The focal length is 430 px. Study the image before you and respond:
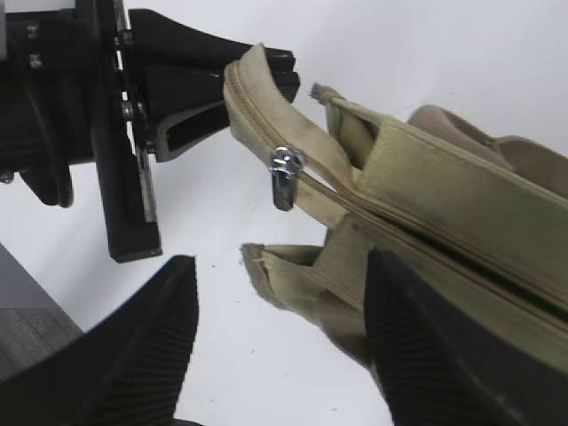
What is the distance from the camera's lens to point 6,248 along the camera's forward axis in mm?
528

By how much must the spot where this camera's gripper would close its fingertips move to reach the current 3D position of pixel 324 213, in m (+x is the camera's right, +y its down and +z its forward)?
(0.018, -0.018, 0.066)

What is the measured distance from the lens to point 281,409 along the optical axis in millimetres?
372

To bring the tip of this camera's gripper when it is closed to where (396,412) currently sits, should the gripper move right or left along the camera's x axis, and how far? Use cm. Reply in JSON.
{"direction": "right", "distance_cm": 2.6}

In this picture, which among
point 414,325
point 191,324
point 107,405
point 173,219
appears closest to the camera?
point 107,405

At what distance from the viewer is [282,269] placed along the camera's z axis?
0.199m

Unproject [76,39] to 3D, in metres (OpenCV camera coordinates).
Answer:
(-0.079, -0.059, 0.166)

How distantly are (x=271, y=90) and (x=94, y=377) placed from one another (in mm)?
138

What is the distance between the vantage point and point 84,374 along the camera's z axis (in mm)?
68

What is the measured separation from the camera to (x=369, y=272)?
0.114 m

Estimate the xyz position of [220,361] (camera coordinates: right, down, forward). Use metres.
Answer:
(-0.061, 0.153, 0.406)

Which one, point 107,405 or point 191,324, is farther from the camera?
point 191,324

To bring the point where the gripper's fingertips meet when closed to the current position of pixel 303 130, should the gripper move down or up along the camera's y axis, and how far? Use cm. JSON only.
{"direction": "up", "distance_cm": 5.3}

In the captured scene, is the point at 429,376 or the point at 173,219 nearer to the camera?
the point at 429,376

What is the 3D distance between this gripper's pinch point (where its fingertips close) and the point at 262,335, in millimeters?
293

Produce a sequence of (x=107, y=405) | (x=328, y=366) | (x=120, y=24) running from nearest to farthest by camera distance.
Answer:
(x=107, y=405) < (x=120, y=24) < (x=328, y=366)

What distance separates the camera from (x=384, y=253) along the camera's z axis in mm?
115

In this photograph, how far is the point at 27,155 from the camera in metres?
0.176

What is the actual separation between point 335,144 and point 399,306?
10.7 cm

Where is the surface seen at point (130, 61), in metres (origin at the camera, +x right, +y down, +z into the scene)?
(-0.063, -0.055, 0.177)

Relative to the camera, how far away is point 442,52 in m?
0.395

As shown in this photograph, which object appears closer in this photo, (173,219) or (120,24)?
(120,24)

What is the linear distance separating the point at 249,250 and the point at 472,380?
14.7 cm

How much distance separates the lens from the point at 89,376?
0.219ft

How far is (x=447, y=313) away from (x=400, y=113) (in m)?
0.333

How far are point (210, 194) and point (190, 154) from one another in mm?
52

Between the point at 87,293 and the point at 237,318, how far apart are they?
0.180 metres
